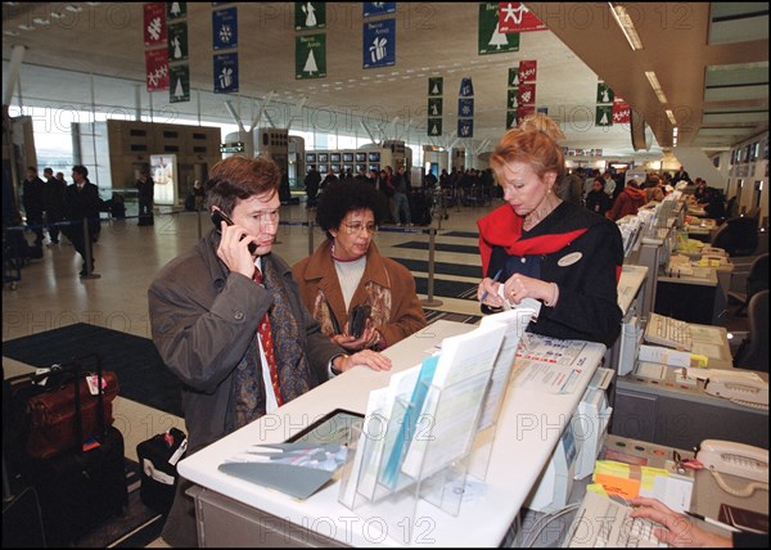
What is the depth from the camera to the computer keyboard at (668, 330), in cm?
357.8
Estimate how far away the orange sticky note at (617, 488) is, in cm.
179.4
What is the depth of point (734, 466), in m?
1.965
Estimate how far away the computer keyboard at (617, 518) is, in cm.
143.9
